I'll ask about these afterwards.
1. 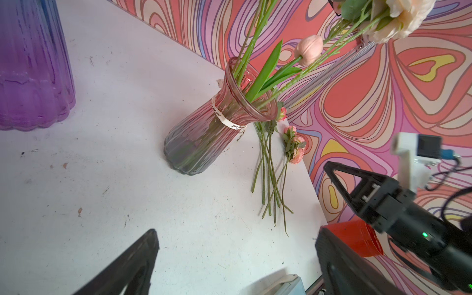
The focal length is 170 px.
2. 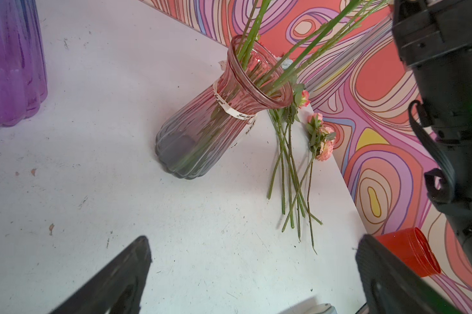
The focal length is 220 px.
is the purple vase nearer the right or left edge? left
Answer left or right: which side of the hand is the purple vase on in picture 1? left
